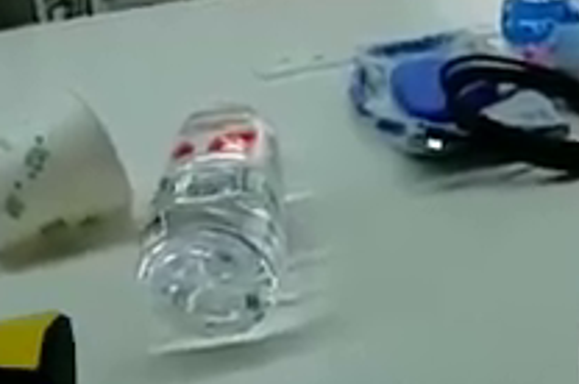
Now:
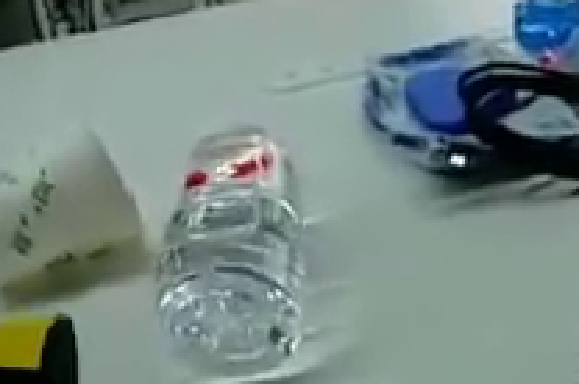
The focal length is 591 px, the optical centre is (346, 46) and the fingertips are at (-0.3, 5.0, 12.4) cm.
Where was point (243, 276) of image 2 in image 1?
[225, 237]
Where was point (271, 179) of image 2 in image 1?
[254, 153]
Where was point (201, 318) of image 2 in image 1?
[181, 277]
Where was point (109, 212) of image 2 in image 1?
[101, 182]
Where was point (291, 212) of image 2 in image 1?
[273, 188]
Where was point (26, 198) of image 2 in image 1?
[20, 166]
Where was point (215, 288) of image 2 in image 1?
[197, 247]
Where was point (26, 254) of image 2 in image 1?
[19, 218]
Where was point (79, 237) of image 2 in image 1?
[71, 205]
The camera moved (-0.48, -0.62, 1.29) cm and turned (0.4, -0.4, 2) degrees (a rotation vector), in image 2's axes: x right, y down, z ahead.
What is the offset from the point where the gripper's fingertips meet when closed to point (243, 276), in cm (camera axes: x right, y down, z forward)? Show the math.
Same point in image 1: (225, 237)
Lens distortion: too large to triangulate
Depth ~ 19.1 cm
Right of the camera ~ -3.6 cm
Down from the camera ~ 7.9 cm
From the fingertips = (right, down, depth) - fingertips = (-3.6, 7.9, 19.1) - (-0.3, 5.0, 12.4) = (-3.3, 2.9, 6.7) cm
Between the fingers? no
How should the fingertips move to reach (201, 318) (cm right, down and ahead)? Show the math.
Same point in image 1: (181, 277)
Lens distortion: too large to triangulate
Depth ~ 19.0 cm
Right of the camera ~ -5.2 cm
Down from the camera ~ 9.7 cm
From the fingertips = (right, down, depth) - fingertips = (-5.2, 9.7, 19.0) - (-0.3, 5.0, 12.4) = (-4.9, 4.7, 6.6) cm
Between the fingers? no
